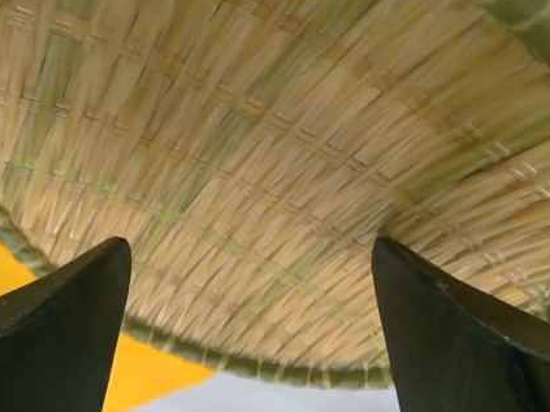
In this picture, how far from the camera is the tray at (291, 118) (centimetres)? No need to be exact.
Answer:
Somewhere near 12cm.
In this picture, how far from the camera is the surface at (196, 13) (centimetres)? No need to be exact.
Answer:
Somewhere near 10cm.
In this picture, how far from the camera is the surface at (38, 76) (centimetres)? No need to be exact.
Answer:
Somewhere near 12cm.
